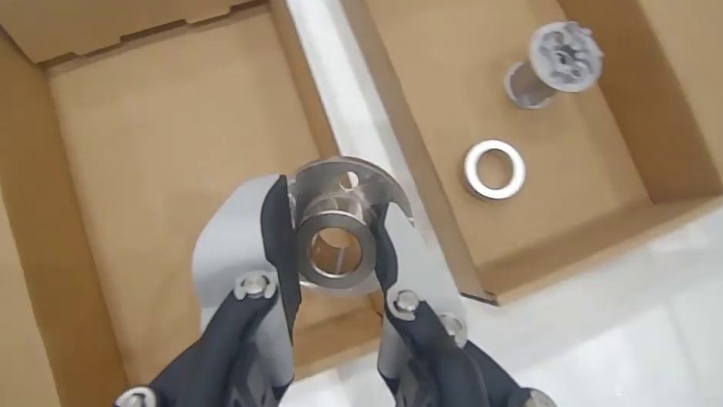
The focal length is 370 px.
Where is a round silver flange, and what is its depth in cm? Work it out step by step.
Location: (477, 151)
Edges: (464, 169), (525, 169)
Size in the image = 525 − 464 = 61 px
Physical size ≈ 5.3 cm
Depth = focal length × physical size / size in the image = 370 × 5.3 / 61 = 32.1 cm
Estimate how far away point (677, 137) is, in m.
0.277
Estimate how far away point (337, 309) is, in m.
0.298
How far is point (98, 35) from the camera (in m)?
0.292
